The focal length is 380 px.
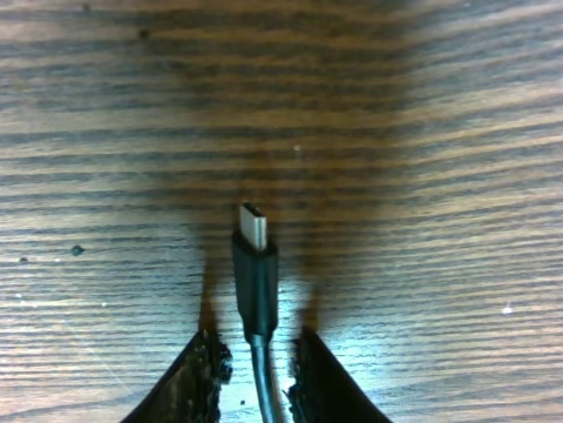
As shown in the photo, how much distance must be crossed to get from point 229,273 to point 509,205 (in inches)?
2.43

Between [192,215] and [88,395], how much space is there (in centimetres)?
6.9

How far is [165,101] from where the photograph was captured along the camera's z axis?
0.070 m

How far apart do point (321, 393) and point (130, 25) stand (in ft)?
0.233

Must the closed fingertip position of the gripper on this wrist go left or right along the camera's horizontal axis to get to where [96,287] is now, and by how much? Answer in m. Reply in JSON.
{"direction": "left", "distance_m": 0.040}

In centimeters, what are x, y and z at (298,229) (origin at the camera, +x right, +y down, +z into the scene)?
(0.4, 0.4, 8.2)

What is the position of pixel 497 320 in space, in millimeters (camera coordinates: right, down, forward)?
(53, 27, 95)

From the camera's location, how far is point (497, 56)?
0.221 feet

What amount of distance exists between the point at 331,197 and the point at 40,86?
0.195 ft

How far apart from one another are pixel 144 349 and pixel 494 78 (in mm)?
99

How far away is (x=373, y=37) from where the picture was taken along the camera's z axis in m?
0.065

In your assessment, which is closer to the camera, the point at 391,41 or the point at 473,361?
the point at 391,41

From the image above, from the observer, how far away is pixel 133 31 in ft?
0.210

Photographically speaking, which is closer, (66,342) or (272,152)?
(272,152)

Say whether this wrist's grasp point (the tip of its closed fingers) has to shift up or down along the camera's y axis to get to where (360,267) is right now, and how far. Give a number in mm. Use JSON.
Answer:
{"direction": "up", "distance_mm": 22}

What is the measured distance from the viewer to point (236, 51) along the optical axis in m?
0.066

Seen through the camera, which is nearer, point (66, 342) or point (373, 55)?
point (373, 55)

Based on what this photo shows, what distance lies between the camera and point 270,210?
8.0 centimetres

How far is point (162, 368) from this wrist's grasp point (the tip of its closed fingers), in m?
0.030

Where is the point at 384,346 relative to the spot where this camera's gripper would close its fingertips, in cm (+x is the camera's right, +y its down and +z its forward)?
(3.1, 0.0, 0.4)

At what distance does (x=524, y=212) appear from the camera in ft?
0.267

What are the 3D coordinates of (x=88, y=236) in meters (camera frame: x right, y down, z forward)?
(-0.043, 0.006, 0.082)

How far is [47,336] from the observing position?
0.096 meters

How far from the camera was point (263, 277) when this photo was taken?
0.080 m

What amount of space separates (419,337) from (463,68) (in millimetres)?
64
